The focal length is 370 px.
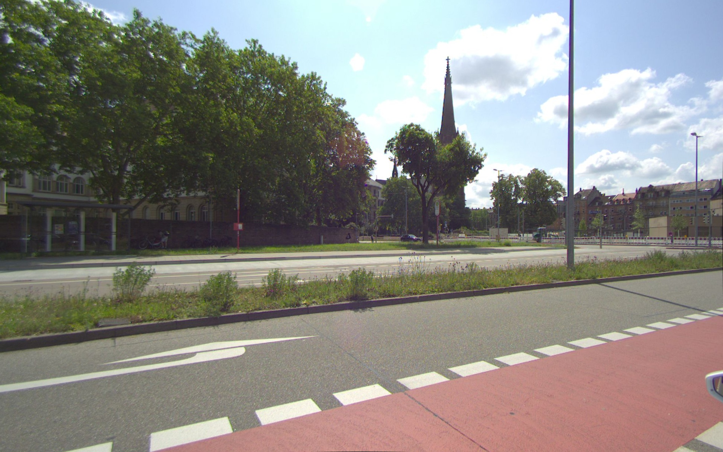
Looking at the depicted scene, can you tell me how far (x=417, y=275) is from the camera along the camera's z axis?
9.01m

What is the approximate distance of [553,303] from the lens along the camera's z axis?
23.9 feet

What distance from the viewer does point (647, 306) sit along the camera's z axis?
7258 mm

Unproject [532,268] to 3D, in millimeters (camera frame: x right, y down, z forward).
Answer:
(4631, 1054, 10188)

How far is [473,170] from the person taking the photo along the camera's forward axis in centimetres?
3268

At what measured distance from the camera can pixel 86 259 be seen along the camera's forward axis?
626 inches

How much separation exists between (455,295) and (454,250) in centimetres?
1846

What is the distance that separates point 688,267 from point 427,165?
22673 mm

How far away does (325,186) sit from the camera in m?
41.5

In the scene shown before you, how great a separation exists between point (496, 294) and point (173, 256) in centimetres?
1523

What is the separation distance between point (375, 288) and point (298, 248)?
1602 centimetres

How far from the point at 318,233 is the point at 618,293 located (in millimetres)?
41581

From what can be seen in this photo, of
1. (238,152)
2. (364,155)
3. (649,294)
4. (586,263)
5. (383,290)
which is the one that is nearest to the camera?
(383,290)

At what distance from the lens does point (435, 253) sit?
76.9 ft

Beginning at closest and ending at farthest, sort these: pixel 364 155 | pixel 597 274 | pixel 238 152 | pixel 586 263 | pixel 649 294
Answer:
pixel 649 294, pixel 597 274, pixel 586 263, pixel 238 152, pixel 364 155

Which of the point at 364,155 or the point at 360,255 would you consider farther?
the point at 364,155

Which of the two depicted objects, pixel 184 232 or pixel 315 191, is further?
pixel 315 191

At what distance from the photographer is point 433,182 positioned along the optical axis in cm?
3388

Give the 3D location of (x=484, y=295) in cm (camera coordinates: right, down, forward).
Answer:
(262, 140, 811)

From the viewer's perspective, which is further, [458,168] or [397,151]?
[397,151]

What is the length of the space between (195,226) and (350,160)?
21858 millimetres

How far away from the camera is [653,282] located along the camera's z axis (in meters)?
10.3

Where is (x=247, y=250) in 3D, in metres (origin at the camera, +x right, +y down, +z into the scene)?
(-6.88, 1.21, 21.77)
